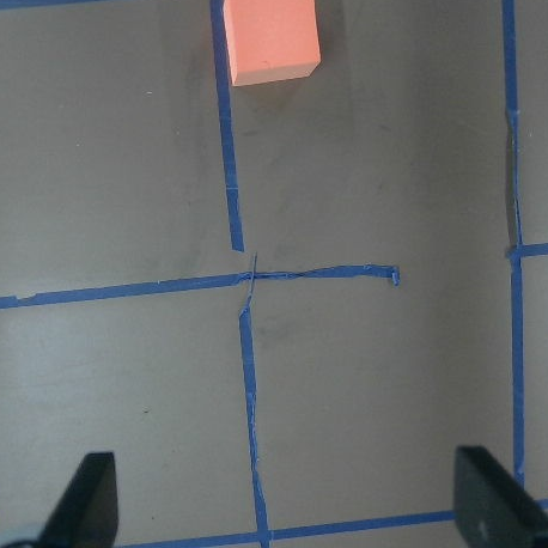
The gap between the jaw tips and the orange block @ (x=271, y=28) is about 32.2 centimetres.
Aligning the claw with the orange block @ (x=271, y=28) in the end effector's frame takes 0.7 centimetres right and 19.8 centimetres up.
